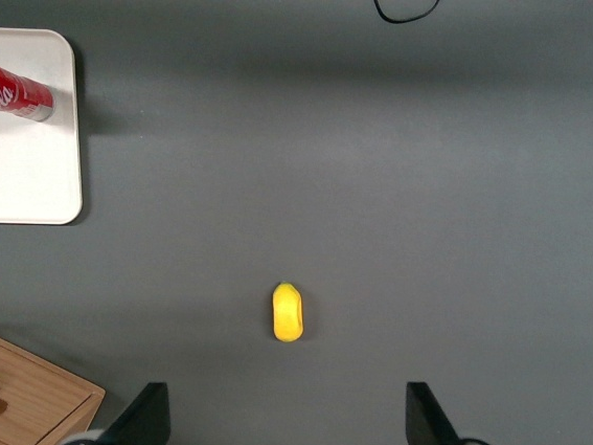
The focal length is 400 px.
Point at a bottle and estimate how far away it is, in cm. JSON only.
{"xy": [0, 89], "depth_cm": 46.5}
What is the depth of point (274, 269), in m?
0.61
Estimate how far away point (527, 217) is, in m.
0.61
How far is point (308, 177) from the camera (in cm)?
59.0
